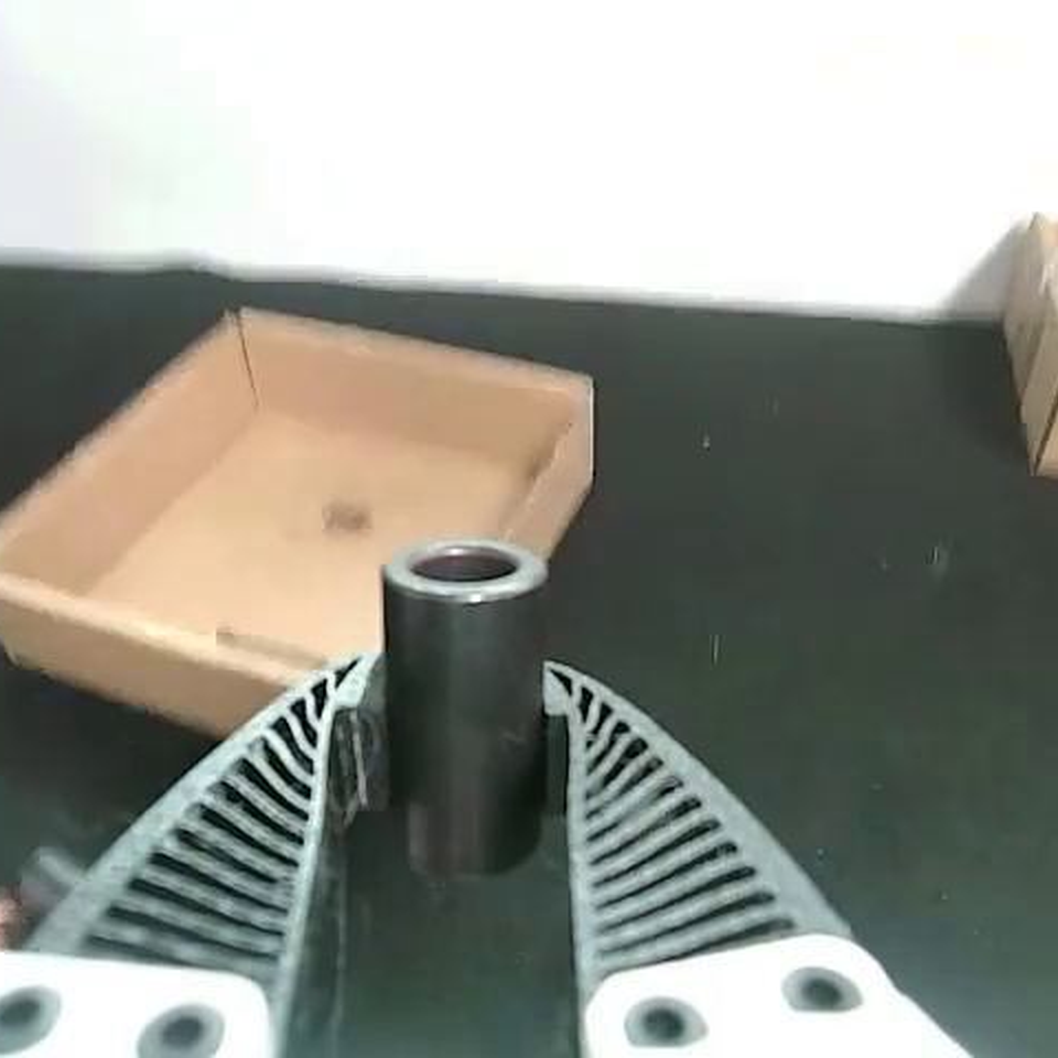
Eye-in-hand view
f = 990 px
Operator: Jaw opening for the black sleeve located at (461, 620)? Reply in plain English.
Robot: The width of the black sleeve located at (461, 620) is 2 cm.
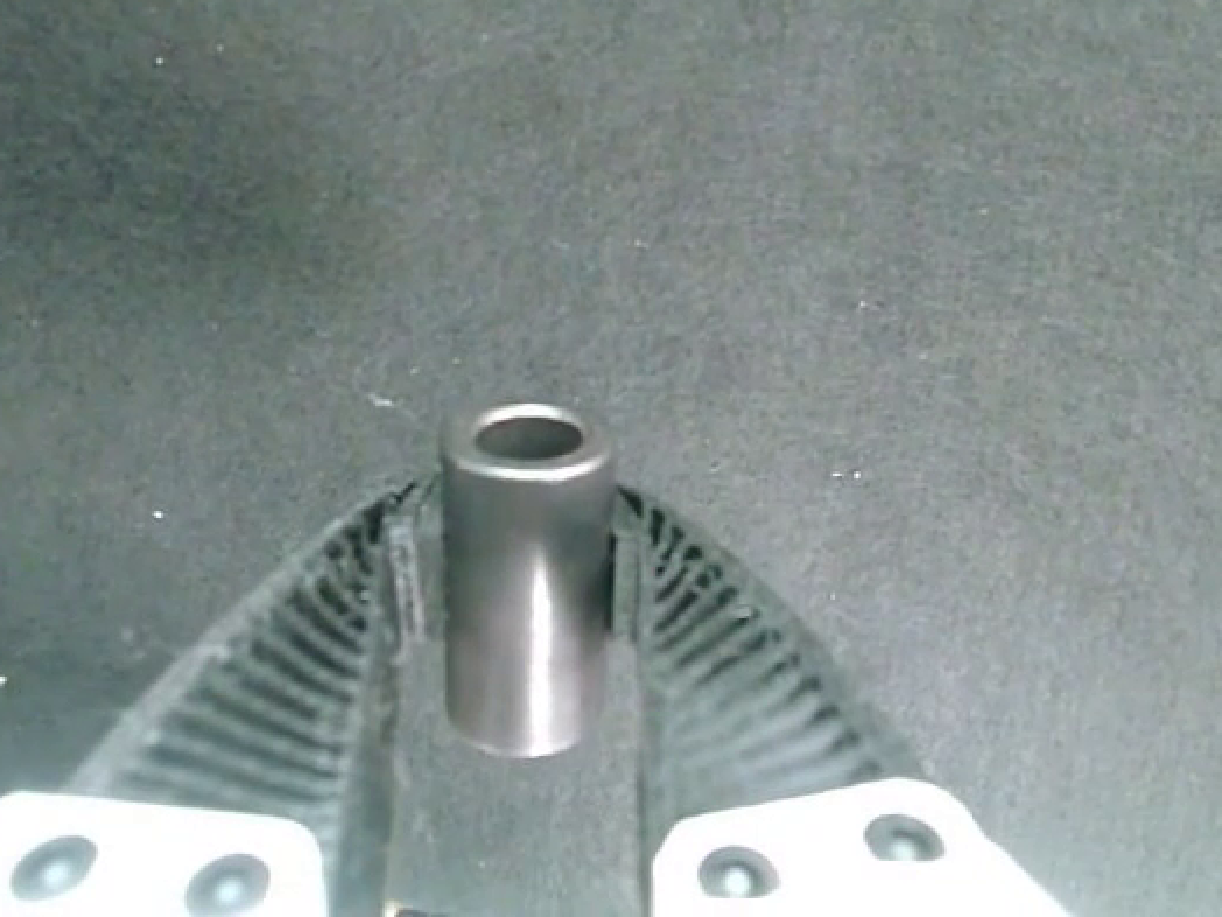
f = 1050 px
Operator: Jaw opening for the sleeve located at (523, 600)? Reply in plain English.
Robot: The width of the sleeve located at (523, 600) is 2 cm.
